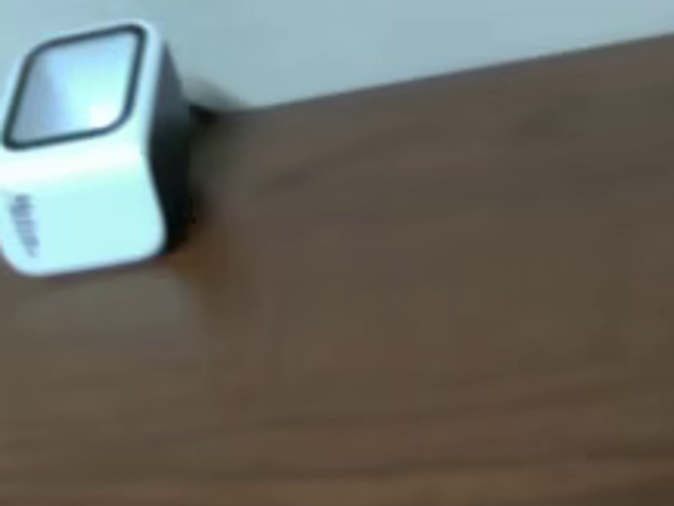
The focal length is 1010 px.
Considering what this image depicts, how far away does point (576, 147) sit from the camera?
49.9 centimetres

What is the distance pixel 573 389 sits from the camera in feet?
1.170

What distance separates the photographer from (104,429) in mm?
401

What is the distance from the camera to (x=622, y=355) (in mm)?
364

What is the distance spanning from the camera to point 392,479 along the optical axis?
34.2 centimetres

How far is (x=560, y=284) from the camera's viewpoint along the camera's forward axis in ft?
1.341

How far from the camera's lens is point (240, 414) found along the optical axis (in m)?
0.390

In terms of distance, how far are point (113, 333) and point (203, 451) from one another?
10.3 centimetres

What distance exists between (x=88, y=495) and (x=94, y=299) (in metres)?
0.133

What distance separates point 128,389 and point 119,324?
0.171ft

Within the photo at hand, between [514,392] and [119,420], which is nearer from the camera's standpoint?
[514,392]

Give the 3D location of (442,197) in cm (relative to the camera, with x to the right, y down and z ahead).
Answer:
(5.2, -2.7, 48.9)

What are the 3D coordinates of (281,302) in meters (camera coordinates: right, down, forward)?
(-0.024, 0.022, 0.447)

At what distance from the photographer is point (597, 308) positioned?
1.279 feet

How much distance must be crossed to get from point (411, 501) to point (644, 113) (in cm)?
27.1

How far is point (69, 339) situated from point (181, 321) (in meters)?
0.053

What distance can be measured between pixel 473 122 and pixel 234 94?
15.9 centimetres

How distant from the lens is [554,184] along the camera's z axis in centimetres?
47.3

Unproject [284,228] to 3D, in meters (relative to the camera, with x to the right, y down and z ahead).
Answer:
(-0.025, -0.013, 0.499)
